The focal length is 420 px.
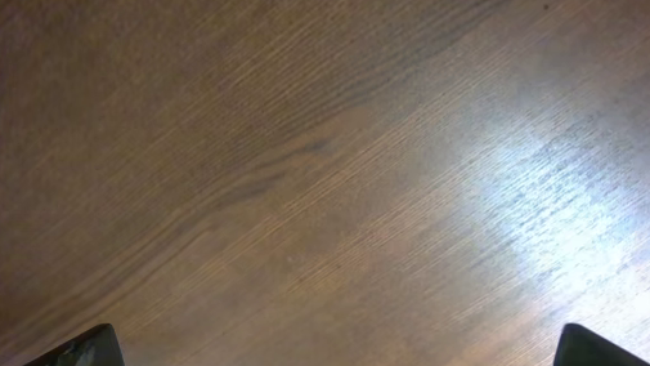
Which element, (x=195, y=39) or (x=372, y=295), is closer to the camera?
(x=195, y=39)

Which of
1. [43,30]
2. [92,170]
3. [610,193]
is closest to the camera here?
[43,30]

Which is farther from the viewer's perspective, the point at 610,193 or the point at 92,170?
the point at 610,193

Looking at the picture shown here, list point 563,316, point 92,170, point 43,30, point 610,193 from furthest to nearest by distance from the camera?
point 563,316, point 610,193, point 92,170, point 43,30

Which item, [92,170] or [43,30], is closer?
[43,30]

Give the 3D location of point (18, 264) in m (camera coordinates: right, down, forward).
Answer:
(-0.213, 0.057, 0.297)

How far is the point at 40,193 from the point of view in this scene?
0.282 m

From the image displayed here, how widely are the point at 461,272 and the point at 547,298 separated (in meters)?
0.084

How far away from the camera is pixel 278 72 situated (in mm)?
269

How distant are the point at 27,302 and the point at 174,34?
0.723 ft

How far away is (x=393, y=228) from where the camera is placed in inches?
12.14

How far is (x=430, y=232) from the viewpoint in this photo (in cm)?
31.2

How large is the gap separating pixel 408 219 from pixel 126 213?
0.651 ft

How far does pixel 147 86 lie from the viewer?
266mm

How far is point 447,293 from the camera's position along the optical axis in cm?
33.0

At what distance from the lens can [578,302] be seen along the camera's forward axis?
343mm

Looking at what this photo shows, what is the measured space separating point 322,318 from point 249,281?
6.6cm

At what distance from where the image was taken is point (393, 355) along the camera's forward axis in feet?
1.131

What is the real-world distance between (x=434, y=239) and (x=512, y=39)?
0.149 metres

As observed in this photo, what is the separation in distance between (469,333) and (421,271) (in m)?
0.077

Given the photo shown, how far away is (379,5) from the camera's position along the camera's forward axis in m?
0.260

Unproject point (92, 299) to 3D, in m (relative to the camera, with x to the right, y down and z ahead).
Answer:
(-0.170, 0.085, 0.309)

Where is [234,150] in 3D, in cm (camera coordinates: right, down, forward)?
(-6.0, -2.2, 28.2)
